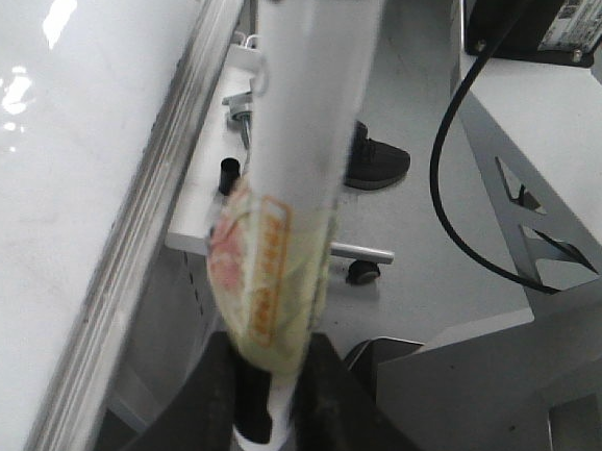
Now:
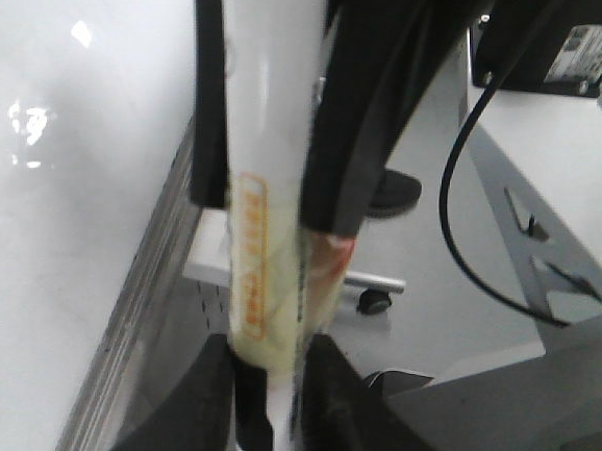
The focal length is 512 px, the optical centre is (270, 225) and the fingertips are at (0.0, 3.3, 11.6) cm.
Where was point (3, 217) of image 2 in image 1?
out of view
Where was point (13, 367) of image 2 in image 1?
out of view
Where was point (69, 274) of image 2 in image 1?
[42, 241]
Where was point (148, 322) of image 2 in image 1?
[128, 292]
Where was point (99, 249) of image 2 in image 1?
[74, 216]
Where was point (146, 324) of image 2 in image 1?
[126, 294]
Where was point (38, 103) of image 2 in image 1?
[8, 61]
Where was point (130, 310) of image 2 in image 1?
[109, 280]
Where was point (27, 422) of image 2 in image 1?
[0, 398]
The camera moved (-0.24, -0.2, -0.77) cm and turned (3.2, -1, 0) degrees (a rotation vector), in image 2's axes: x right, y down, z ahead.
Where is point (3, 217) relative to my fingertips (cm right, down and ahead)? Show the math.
Match in image 1: out of view, so can't triangulate
Depth ~ 17.3 cm
Right of the camera = (x - centre x) * depth / focal length = (3 - 270) * 17.3 / 512 = -9.0 cm
Down from the camera = (y - centre y) * depth / focal length = (217 - 225) * 17.3 / 512 = -0.3 cm
Offset = (right, down, depth) - fingertips = (-9.0, -0.3, 17.3) - (0.0, 3.3, 11.6) = (-9.0, -3.6, 5.7) cm
Between the fingers? no
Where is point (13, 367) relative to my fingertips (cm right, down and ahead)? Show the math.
Match in image 1: out of view, so can't triangulate
Depth ~ 16.2 cm
Right of the camera ~ -8.0 cm
Down from the camera ~ 4.4 cm
Offset = (right, down, depth) - fingertips = (-8.0, 4.4, 16.2) - (0.0, 3.3, 11.6) = (-8.0, 1.1, 4.6) cm
Between the fingers? no
